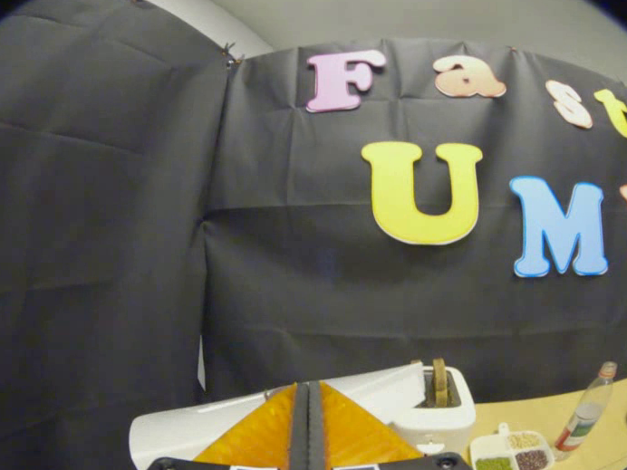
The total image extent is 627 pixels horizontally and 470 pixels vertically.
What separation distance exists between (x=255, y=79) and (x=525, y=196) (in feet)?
3.660

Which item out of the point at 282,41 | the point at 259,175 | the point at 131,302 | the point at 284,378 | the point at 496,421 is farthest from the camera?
the point at 282,41

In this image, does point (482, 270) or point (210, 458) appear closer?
point (210, 458)

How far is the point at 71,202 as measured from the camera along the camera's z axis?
528mm

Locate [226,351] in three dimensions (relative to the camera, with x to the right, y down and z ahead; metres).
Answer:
(-0.286, 0.435, 0.853)

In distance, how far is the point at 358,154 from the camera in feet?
2.729

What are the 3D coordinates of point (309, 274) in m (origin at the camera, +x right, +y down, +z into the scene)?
(-0.011, 0.128, 0.812)

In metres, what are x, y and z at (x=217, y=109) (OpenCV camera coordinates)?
(-0.381, -0.587, 1.027)

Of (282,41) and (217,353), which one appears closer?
(217,353)

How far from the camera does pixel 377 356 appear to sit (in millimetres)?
724

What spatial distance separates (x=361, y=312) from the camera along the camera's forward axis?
75.4 cm

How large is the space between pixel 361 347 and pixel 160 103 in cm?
106.6

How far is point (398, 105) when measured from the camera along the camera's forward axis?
829 mm

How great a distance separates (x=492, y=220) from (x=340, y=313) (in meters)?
0.519

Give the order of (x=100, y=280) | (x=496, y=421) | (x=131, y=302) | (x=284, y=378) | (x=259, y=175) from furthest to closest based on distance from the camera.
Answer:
1. (x=259, y=175)
2. (x=284, y=378)
3. (x=131, y=302)
4. (x=100, y=280)
5. (x=496, y=421)

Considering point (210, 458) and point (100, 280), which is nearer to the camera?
point (210, 458)

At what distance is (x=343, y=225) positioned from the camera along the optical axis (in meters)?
0.805

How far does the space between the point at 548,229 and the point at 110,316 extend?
1247 millimetres

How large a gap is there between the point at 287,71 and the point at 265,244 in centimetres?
79.7

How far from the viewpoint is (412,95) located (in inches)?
32.36

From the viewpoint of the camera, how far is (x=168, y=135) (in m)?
0.817

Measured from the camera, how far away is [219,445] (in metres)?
0.074

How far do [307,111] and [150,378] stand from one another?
3.646 feet
